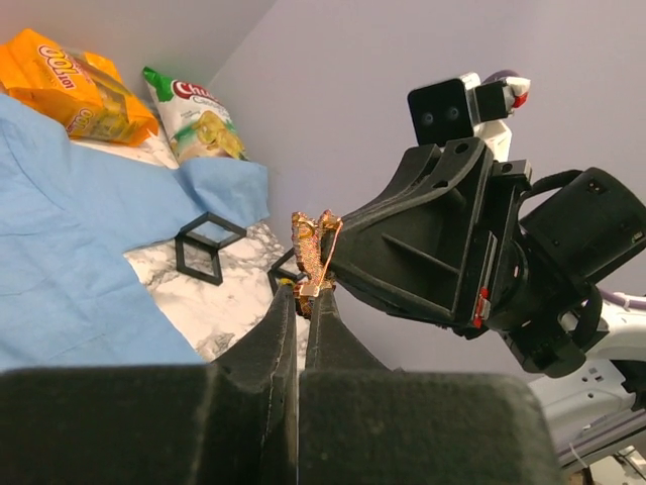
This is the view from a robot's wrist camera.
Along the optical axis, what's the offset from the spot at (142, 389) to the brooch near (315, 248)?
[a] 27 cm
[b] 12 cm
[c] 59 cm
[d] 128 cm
b
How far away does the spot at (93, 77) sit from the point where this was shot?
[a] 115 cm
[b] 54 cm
b
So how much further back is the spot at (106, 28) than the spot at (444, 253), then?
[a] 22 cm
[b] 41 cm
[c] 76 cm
b
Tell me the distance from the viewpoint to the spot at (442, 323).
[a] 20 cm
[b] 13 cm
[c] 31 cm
a
